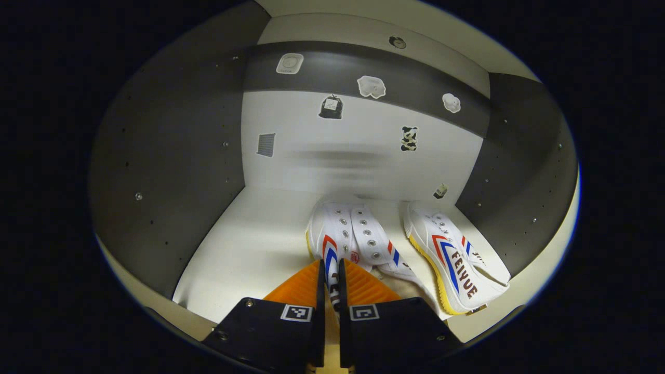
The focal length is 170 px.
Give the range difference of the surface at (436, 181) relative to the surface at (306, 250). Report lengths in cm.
~11.7 centimetres
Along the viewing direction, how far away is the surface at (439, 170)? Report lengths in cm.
~28.4 centimetres
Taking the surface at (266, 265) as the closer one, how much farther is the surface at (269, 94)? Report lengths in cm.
~5.2 centimetres
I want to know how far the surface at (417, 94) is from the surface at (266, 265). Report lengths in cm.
~34.8 centimetres
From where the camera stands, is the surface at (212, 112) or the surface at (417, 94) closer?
the surface at (212, 112)
